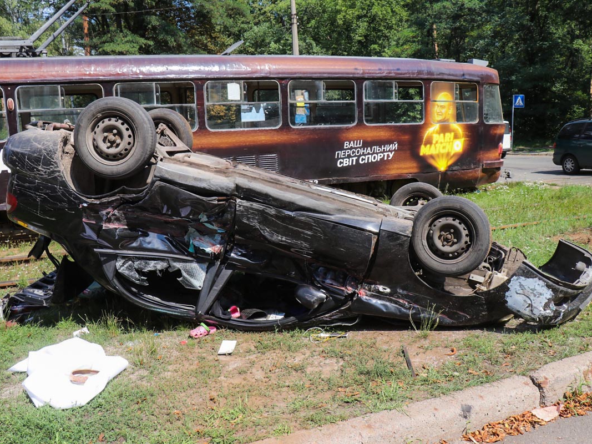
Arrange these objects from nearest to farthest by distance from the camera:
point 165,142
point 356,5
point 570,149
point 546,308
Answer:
point 546,308
point 165,142
point 570,149
point 356,5

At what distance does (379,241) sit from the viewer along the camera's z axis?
4.21 meters

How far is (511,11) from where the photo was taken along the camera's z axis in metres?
30.1

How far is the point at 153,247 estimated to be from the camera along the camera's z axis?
4.38 m

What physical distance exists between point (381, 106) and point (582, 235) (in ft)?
15.0

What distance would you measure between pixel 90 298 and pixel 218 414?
2473mm

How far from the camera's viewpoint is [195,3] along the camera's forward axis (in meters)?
25.2

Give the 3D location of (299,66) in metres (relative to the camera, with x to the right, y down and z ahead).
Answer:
(0.06, -2.88, 9.81)

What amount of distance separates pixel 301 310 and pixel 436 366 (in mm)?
1341

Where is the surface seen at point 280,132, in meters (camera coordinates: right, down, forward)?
(-0.29, -1.66, 9.86)

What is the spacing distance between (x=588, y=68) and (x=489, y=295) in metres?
32.5

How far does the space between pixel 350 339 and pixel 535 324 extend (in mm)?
1555

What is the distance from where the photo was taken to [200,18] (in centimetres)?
2663

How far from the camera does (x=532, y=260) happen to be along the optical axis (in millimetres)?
6151

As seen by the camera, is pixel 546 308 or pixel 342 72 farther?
pixel 342 72

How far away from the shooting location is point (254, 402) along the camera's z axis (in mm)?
3509

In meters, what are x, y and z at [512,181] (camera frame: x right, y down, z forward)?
(5.89, -1.11, 14.53)

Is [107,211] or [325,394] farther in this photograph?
[107,211]

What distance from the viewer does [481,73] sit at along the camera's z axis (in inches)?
465

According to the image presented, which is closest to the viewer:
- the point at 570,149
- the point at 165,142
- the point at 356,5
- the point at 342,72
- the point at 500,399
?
the point at 500,399

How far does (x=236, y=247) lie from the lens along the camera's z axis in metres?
4.35

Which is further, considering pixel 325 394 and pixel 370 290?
pixel 370 290

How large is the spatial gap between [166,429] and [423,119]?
361 inches
